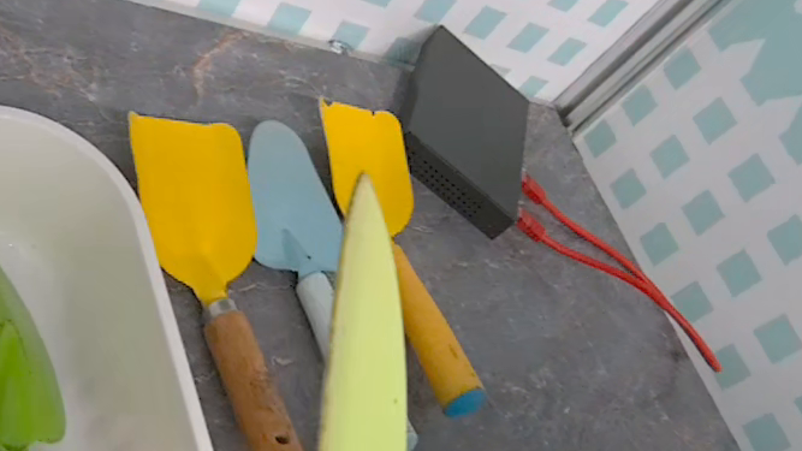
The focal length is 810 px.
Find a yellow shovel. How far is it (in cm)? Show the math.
Position in the image: (188, 158)
Endpoints: (180, 122), (249, 449)
Size in the image = sqrt((249 - 180)^2 + (449 - 122)^2) = 334 px
Actual size ≈ 16.6 cm
Distance = focal length * actual size / size in the image = 810 * 16.6 / 334 = 40.3 cm
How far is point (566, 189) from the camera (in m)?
0.692
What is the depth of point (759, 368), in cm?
68.9
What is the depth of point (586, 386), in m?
0.547
